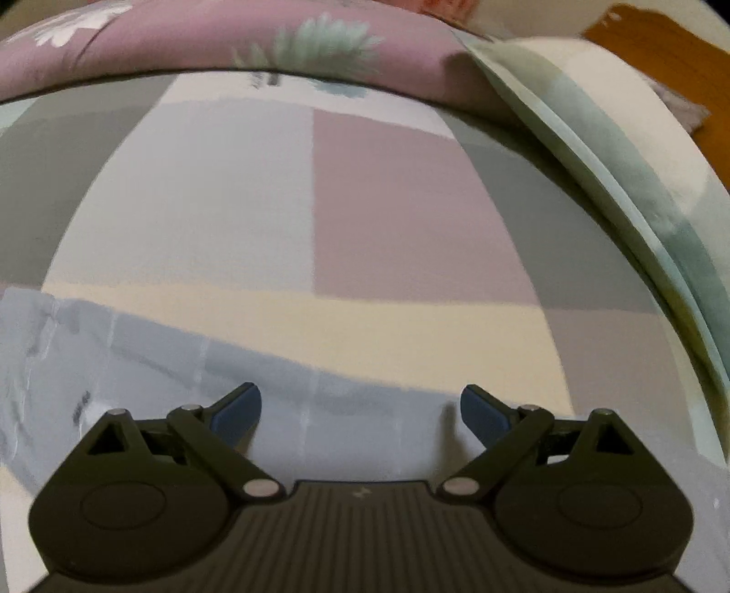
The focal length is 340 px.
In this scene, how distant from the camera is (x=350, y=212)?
24.5 centimetres

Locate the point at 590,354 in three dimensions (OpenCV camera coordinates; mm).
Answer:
(193, 40, 240)

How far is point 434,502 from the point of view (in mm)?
55

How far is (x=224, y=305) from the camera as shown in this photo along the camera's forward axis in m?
0.18

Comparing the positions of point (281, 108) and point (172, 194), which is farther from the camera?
point (281, 108)

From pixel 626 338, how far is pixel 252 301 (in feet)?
1.13

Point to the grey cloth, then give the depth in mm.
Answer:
(182, 378), 148 mm

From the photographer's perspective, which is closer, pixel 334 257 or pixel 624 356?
pixel 334 257

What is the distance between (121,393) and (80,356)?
3.5cm

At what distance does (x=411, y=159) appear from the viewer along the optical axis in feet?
1.03

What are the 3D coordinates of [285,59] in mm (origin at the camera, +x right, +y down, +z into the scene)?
(-98, -317, 342)

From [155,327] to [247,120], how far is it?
8.96 inches

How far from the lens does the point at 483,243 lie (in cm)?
27.1

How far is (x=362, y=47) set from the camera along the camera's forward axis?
350 mm

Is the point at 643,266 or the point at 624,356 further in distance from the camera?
the point at 643,266

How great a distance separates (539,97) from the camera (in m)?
0.34

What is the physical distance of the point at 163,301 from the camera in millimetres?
166

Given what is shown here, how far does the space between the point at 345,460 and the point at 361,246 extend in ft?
0.45
